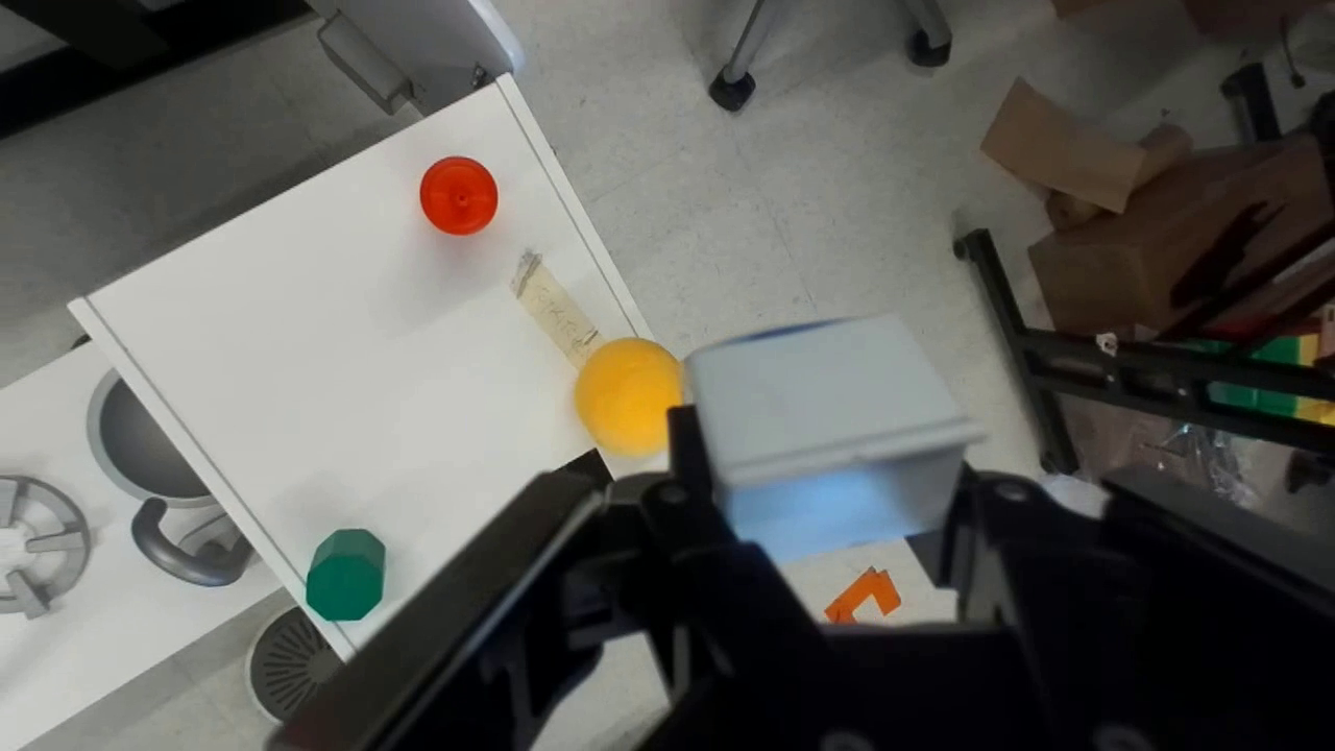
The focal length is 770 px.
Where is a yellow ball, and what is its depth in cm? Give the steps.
Pixel: (628, 384)
Opposite edges: (608, 449), (646, 340)
Size in pixels = sqrt((646 - 608)**2 + (449 - 340)**2) = 115 px
True size ~ 6.4 cm
Distance from the camera = focal length * true size / size in pixels = 770 * 6.4 / 115 = 42.9 cm
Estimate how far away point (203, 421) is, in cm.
41.1
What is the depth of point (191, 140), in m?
1.110
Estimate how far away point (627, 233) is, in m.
1.291
